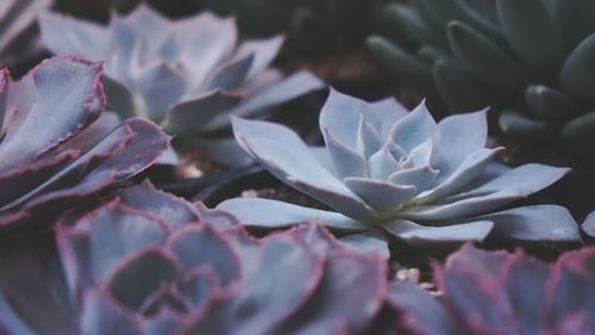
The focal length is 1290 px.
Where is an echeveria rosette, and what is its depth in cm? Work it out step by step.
Location: (400, 177)
Edges: (236, 137), (568, 212)
Size in pixels = √((568 - 236)² + (212 - 137)²) = 340 px
Physical size ≈ 11.3 cm
Depth = focal length · physical size / size in pixels = 1290 · 11.3 / 340 = 42.9 cm
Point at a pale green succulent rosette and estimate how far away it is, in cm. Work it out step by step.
Location: (182, 73)
Edges: (42, 30), (320, 87)
Size in pixels = √((320 - 42)² + (87 - 30)²) = 284 px
Physical size ≈ 11.6 cm
Depth = focal length · physical size / size in pixels = 1290 · 11.6 / 284 = 52.7 cm
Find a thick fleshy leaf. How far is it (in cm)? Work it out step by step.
Location: (288, 217)
Edges: (217, 205), (365, 225)
Size in pixels = √((365 - 217)² + (225 - 205)²) = 149 px
Physical size ≈ 4.9 cm
Depth = focal length · physical size / size in pixels = 1290 · 4.9 / 149 = 42.4 cm
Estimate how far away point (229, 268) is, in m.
0.368
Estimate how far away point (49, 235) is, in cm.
41.2
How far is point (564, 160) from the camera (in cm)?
49.5
